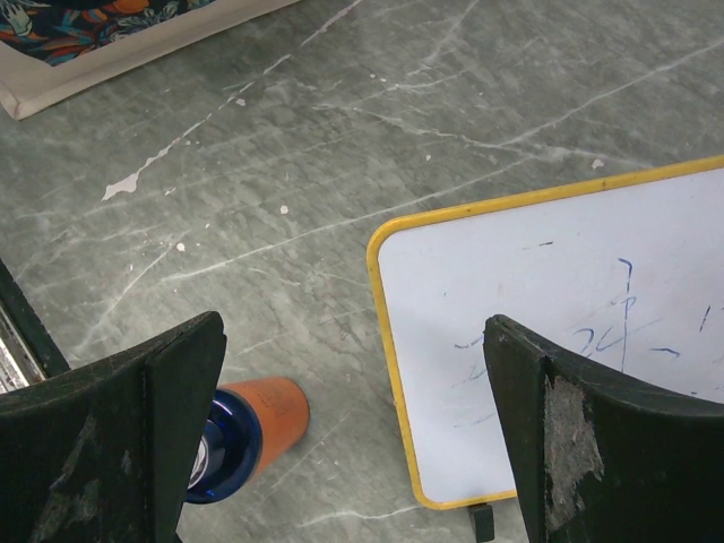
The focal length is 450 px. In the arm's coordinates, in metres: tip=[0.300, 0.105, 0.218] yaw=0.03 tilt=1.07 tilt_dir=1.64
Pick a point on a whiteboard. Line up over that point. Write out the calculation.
Whiteboard: pixel (609, 272)
Spot straight below the gripper: (378, 332)
Offset right in the picture ~ 0.127 m
Offset up in the picture ~ 0.033 m
Picture right, in the arm's axes = (cos(yaw), sin(yaw)) = (cos(0.03), sin(0.03)) = (1.000, 0.030)
Picture up, in the arm's axes = (-sin(yaw), cos(yaw)) = (-0.030, 1.000)
Move = offset right * picture right + offset up * picture up = 0.127 * (1.000, 0.030) + 0.033 * (-0.030, 1.000) = (0.126, 0.037) m
Target = tip + move = (0.300, 0.105) + (0.126, 0.037) = (0.426, 0.142) m
Distance to move = sqrt(0.126**2 + 0.037**2) = 0.131 m
Lined up already (within 0.02 m)? 0.131 >= 0.02, so no
